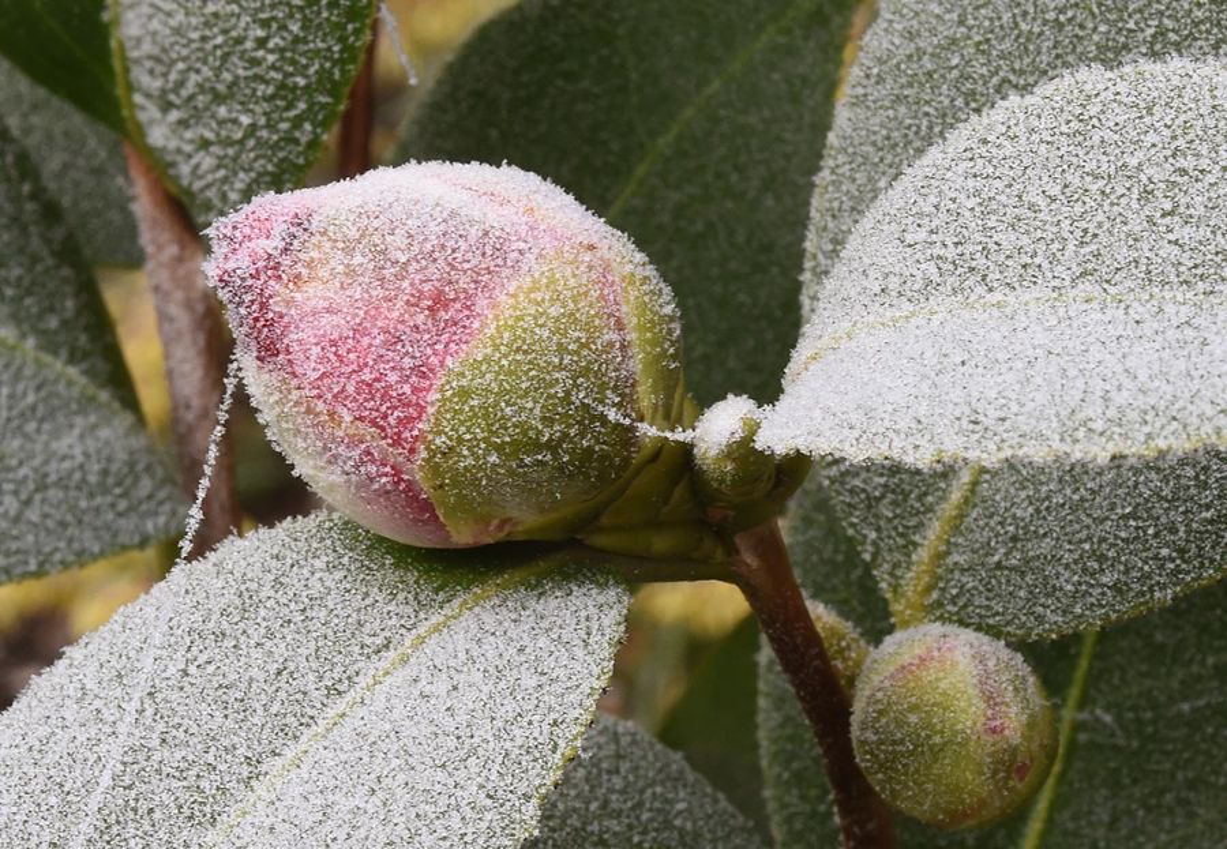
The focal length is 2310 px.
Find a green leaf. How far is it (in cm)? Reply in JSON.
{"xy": [723, 720], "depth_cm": 21.0}
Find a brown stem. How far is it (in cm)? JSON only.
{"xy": [186, 341], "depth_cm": 17.6}
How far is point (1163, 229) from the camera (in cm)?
11.6
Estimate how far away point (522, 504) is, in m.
0.123
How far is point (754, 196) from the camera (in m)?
0.178
